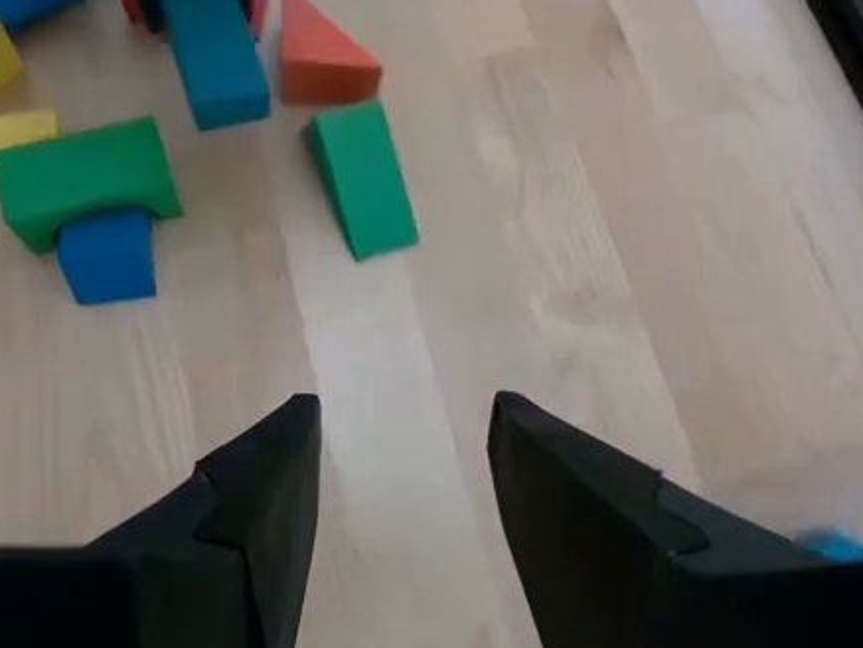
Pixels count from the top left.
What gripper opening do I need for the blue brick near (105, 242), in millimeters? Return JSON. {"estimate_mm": 31}
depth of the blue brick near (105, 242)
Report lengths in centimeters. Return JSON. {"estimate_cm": 22.8}
